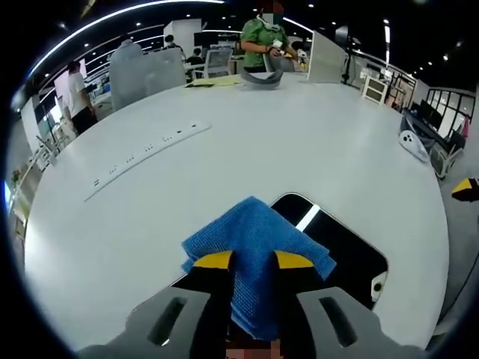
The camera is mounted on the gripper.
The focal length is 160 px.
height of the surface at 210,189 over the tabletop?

0.0 cm.

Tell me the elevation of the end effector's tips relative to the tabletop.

1.9 cm.

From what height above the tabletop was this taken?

14.5 cm.

